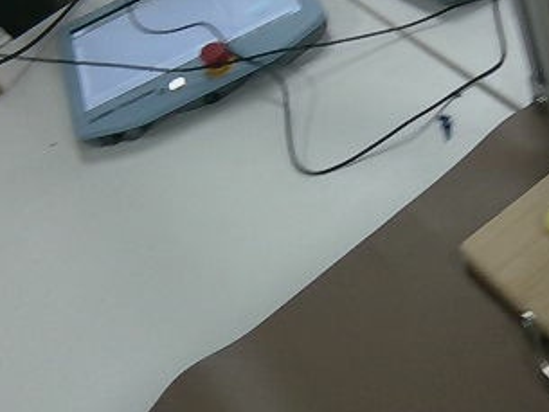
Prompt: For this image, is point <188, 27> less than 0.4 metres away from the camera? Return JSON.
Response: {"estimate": false}

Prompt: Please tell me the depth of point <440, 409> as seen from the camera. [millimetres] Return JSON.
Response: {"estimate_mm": 481}

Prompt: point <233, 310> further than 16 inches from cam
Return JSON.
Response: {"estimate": true}

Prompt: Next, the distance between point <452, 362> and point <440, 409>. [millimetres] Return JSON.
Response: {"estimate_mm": 30}

